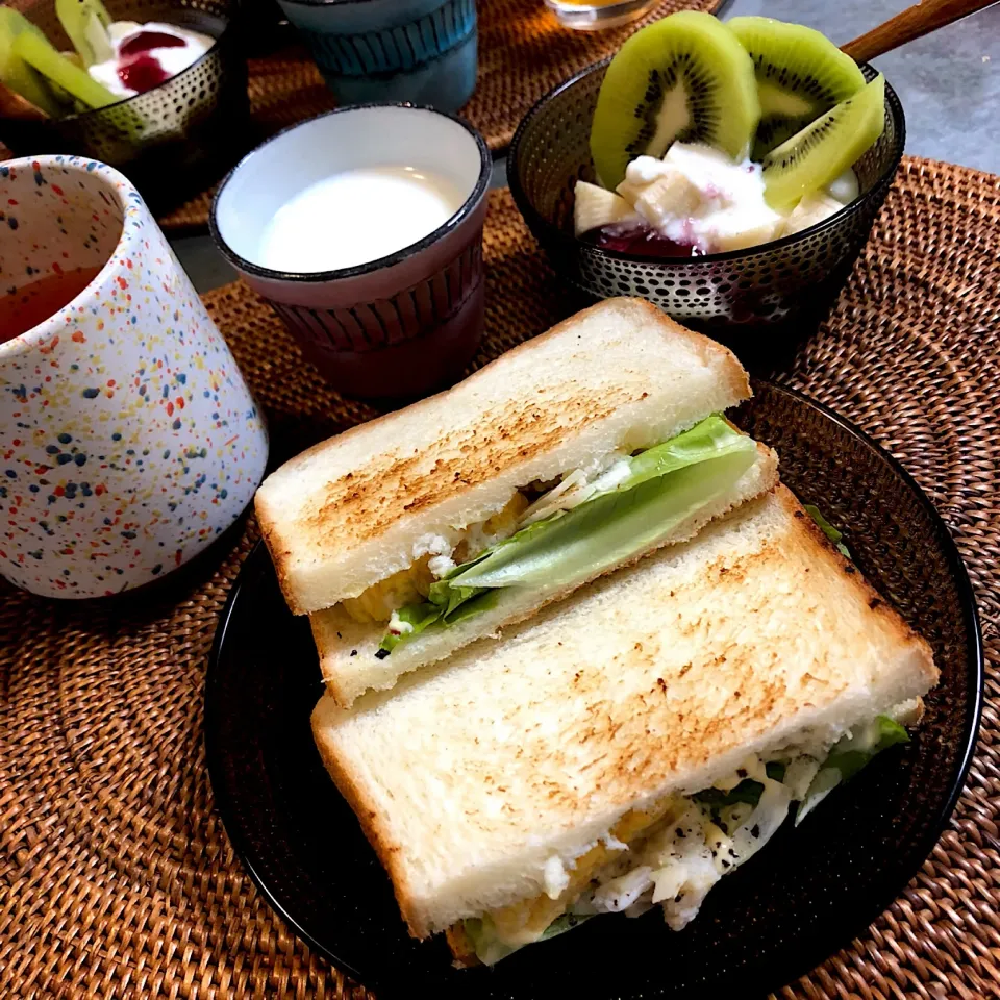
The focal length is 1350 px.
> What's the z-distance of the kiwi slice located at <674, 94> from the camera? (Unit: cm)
The camera is 37.5 centimetres from the kiwi slice located at <674, 94>.
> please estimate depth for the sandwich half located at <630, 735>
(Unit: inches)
About 11.6 inches.
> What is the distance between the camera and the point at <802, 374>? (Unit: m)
0.370 metres, roughly.
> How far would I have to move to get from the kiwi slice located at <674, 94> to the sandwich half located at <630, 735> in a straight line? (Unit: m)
Looks like 0.184 metres.
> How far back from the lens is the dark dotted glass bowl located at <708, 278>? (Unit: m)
I'd estimate 0.348 metres.
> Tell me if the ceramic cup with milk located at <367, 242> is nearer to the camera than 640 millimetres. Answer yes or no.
Yes.
